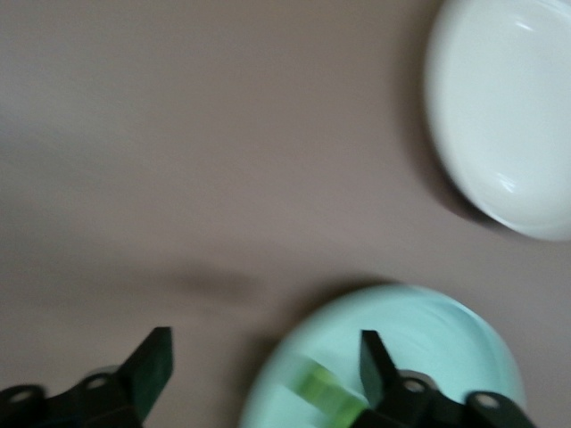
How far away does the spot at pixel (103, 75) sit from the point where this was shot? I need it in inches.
7.5 in
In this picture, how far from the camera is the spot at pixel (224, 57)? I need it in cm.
21.0 cm
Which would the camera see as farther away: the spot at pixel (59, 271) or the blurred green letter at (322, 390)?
the blurred green letter at (322, 390)
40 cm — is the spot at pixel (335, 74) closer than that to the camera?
yep
